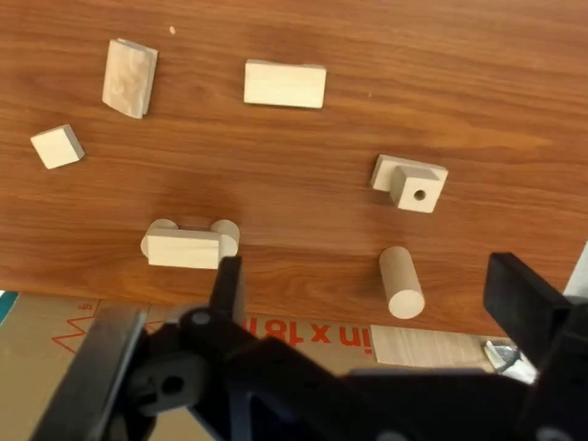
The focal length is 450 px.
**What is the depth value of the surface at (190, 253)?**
~38.3 centimeters.

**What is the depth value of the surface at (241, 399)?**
~9.3 centimeters.

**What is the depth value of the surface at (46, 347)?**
~42.2 centimeters.

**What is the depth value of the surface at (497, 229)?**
~43.1 centimeters.

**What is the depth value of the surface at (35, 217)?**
~41.4 centimeters.

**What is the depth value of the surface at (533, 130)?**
~39.1 centimeters.

